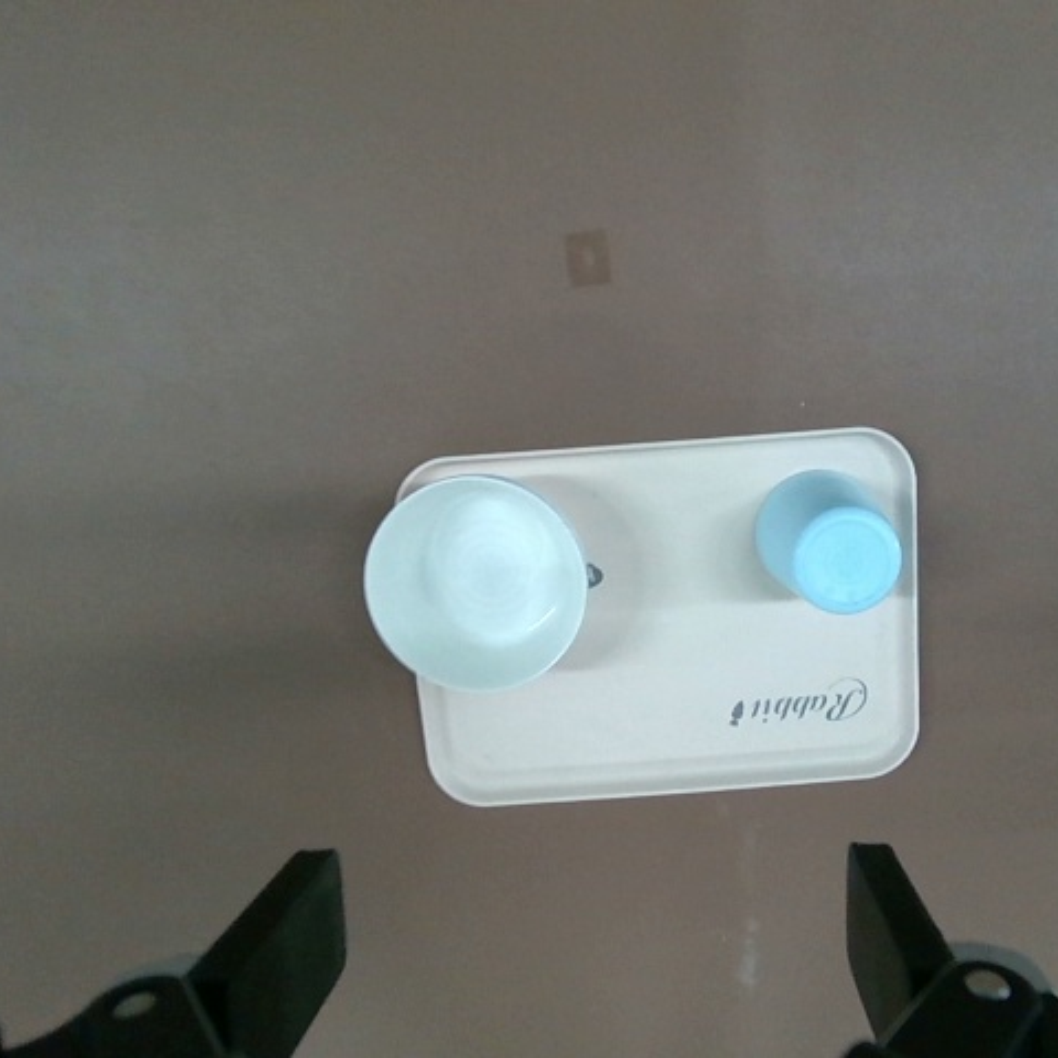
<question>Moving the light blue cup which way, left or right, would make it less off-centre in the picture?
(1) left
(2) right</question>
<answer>(1)</answer>
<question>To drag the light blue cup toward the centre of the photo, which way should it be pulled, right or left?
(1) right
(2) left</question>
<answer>(2)</answer>
